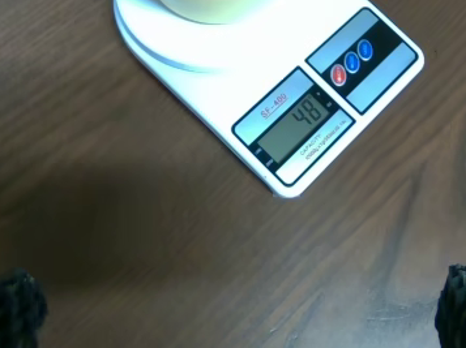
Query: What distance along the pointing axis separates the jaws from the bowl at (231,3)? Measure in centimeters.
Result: 19.2 cm
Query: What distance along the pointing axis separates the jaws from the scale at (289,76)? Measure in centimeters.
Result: 21.2 cm
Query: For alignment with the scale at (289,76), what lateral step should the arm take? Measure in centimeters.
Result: 3.0 cm right
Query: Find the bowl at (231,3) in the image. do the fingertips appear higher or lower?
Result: Lower
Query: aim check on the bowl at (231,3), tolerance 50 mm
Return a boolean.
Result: True
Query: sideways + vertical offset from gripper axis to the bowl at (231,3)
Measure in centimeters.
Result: 0.8 cm left, 3.9 cm up
